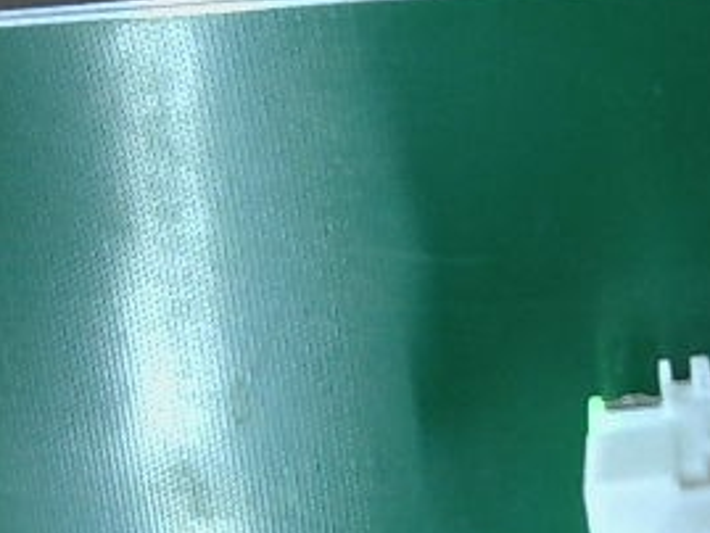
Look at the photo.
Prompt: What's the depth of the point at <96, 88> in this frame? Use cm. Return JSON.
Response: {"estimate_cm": 17.1}

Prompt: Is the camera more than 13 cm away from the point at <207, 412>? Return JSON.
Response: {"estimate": true}

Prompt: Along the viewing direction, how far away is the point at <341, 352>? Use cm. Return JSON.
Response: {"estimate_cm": 17.4}

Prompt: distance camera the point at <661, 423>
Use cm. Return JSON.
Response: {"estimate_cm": 15.5}

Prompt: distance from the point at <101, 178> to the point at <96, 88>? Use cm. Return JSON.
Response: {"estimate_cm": 1.3}

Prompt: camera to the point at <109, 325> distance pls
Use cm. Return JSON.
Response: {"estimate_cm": 18.1}

